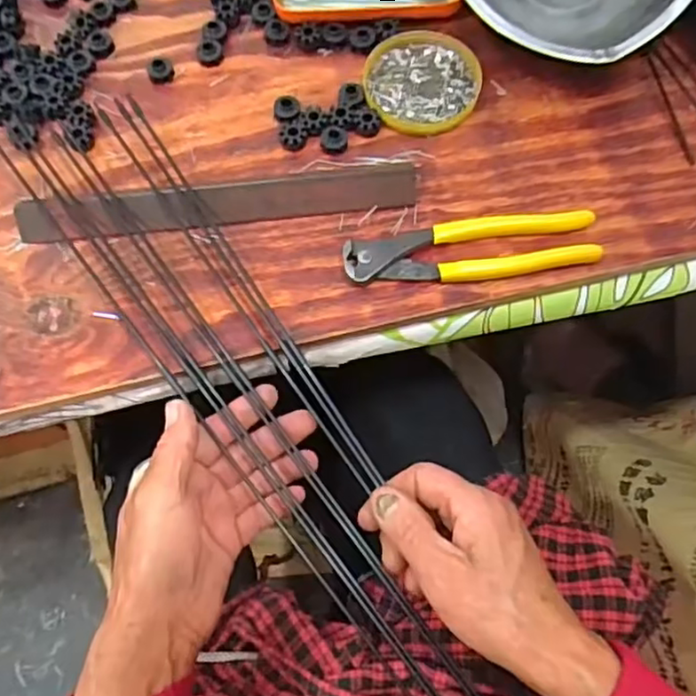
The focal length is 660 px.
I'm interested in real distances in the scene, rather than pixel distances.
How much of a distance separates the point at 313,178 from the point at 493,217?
0.124 m

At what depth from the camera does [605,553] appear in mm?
484

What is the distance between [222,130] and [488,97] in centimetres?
19.6

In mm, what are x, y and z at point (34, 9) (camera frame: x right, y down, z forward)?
(-247, -267, 518)

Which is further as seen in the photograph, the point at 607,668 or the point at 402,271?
the point at 402,271

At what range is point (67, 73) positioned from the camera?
0.492 m

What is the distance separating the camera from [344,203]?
0.452m

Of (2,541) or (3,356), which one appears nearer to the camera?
(3,356)

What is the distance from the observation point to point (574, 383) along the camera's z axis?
1.154 m

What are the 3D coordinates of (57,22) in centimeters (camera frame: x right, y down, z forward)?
(-22.8, -25.5, 51.5)

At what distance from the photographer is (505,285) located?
43.0 centimetres

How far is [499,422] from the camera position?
45.72 inches

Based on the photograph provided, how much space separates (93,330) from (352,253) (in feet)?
0.573

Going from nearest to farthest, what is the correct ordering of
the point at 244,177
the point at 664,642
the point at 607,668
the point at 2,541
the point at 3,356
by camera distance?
1. the point at 607,668
2. the point at 3,356
3. the point at 244,177
4. the point at 664,642
5. the point at 2,541

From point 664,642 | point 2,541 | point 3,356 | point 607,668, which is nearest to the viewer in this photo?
point 607,668

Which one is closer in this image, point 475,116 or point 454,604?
point 454,604

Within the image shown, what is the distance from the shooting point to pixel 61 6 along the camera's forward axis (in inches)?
20.51

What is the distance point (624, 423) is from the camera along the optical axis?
3.399 feet

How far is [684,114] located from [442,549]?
0.364 m

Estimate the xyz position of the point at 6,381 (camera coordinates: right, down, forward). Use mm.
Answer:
(-216, 21, 415)

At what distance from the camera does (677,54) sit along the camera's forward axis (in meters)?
0.490

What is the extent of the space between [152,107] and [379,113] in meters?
0.169

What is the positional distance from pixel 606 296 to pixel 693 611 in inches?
17.50
